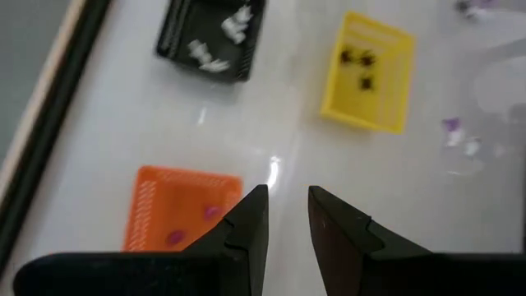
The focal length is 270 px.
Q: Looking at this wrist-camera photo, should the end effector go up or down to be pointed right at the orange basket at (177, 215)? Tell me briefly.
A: It's down.
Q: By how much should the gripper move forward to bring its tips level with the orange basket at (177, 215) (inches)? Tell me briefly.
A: That'd be 7.4 in.
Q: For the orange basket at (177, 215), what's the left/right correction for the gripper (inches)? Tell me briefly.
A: Something like 4.8 in left.
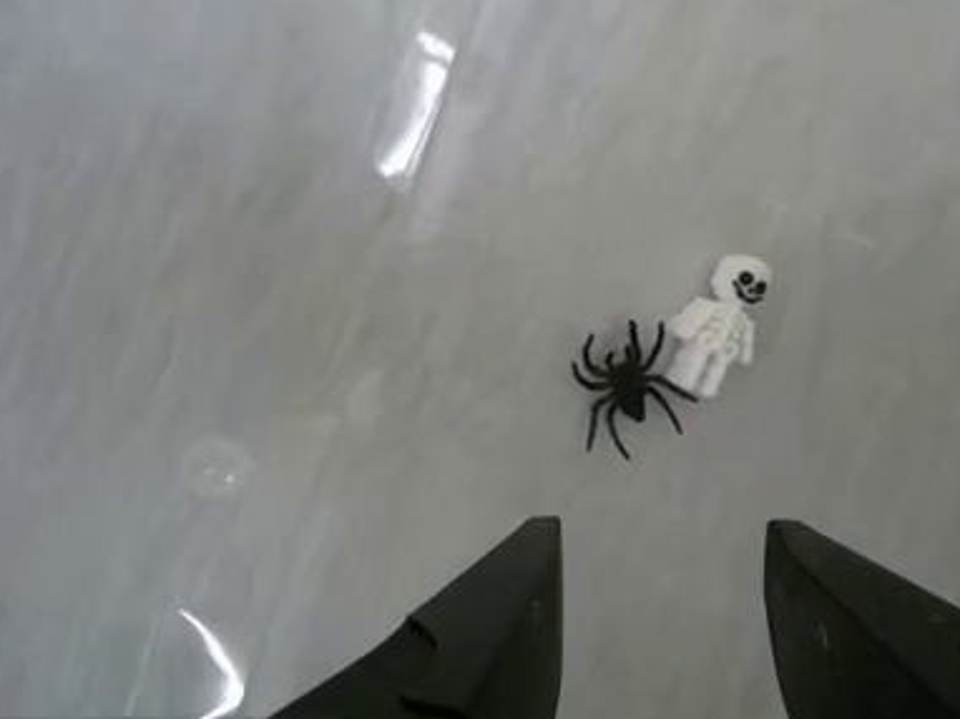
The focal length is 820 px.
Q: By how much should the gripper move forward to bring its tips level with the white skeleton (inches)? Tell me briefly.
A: That'd be 3.8 in.
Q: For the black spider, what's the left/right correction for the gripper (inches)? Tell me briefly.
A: Something like 0.1 in left.
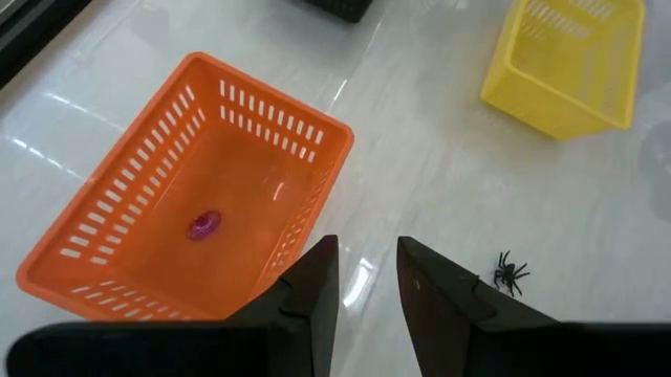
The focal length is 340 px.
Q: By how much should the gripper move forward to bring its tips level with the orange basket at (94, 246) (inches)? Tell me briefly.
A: That'd be 2.4 in.
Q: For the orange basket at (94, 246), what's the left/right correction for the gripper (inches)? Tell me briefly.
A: Something like 5.5 in left.
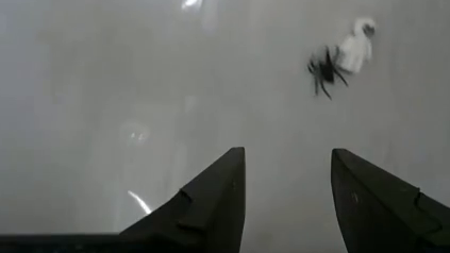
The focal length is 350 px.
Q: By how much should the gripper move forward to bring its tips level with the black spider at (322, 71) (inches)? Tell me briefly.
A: That'd be 4.9 in.
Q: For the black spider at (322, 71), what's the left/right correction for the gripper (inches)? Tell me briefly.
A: Something like 1.2 in right.
